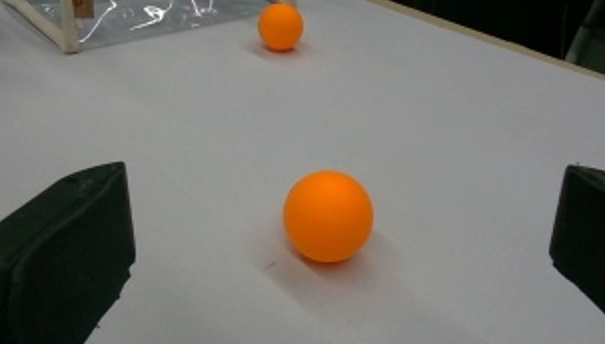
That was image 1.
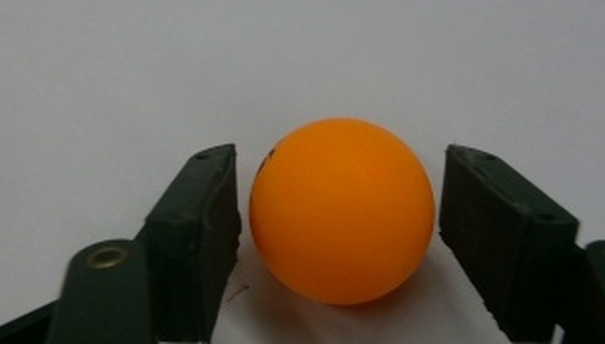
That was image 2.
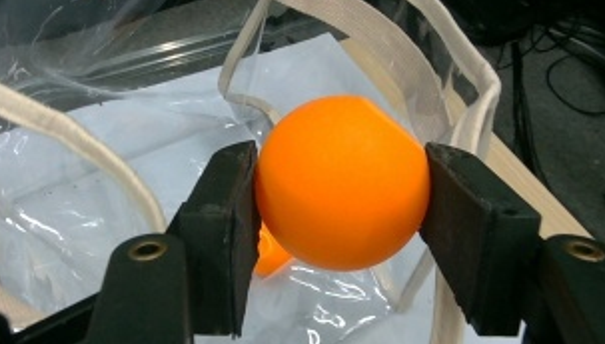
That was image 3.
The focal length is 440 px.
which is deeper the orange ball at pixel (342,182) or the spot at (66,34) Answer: The spot at (66,34)
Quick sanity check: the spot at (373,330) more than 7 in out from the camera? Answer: Yes
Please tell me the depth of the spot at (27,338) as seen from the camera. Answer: 2.4 in
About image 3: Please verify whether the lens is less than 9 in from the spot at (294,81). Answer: No
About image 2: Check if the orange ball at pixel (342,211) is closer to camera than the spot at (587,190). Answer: Yes
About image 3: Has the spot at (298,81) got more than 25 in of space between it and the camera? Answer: No
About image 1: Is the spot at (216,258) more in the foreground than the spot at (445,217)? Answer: Yes
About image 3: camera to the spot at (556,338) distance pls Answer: 2.5 in
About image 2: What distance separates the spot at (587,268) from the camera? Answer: 2.5 in
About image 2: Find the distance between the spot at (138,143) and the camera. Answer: 5.0 in
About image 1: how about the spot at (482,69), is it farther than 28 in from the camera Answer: No
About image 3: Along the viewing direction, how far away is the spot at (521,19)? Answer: 57.2 in
